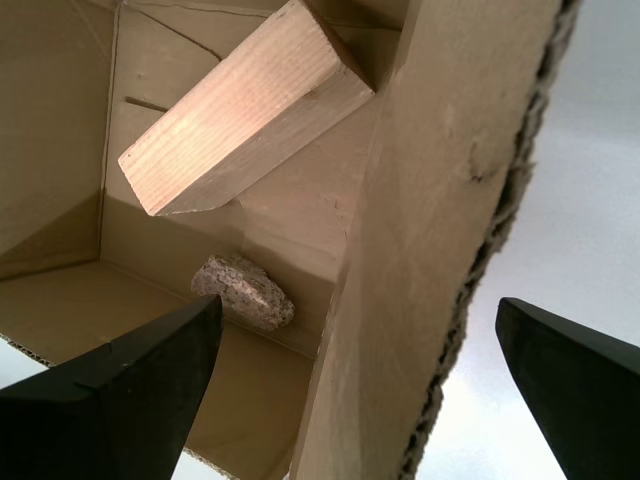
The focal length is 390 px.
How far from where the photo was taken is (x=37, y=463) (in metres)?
0.047

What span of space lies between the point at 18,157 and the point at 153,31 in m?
0.118

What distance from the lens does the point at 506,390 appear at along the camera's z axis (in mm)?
217

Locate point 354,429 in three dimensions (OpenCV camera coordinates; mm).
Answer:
(5, 34, 72)

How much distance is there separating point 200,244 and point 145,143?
9.2cm

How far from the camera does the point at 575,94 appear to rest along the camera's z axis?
0.181 m

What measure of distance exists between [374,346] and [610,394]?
0.142ft

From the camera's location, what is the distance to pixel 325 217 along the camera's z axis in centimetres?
23.1

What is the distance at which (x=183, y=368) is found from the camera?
3.26 inches

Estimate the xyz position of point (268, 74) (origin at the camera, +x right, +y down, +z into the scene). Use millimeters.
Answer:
(-25, -72, 164)

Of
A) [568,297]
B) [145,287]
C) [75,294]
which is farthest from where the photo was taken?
[145,287]

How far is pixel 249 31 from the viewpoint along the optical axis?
0.756 ft

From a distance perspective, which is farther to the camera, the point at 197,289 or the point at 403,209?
the point at 197,289

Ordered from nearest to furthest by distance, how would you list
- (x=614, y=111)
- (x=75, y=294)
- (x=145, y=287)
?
1. (x=614, y=111)
2. (x=75, y=294)
3. (x=145, y=287)

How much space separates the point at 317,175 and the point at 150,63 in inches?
5.76

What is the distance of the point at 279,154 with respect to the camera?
217 millimetres

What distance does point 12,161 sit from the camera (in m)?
0.233

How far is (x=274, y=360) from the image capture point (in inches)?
9.34

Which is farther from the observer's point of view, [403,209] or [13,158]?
[13,158]

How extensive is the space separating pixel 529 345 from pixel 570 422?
18mm

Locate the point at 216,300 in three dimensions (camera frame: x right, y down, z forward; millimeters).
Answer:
(-30, 15, 103)

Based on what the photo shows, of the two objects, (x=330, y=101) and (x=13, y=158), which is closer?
(x=330, y=101)

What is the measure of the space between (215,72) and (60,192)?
0.170 metres
